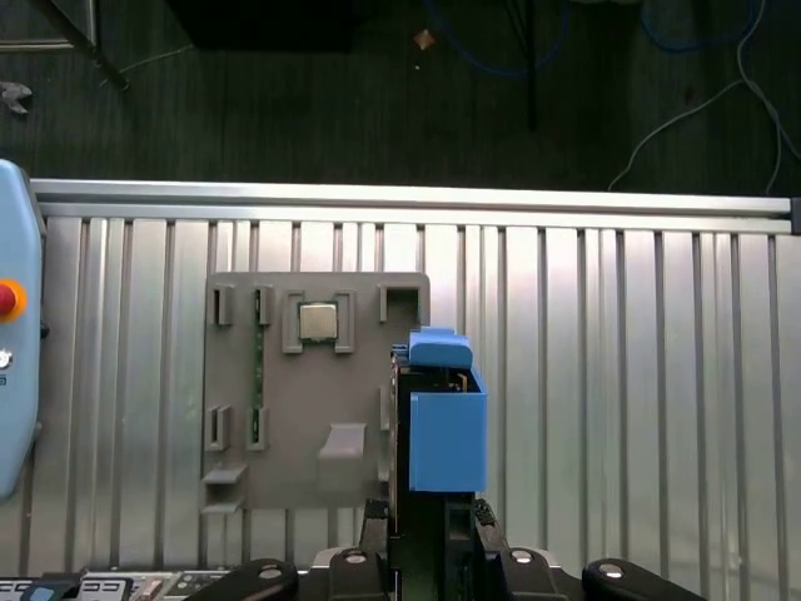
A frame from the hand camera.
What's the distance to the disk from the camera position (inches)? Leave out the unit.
4.8

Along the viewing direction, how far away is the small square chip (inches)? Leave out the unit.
17.6

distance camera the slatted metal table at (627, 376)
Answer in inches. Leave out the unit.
18.9

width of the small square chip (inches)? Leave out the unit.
1.3

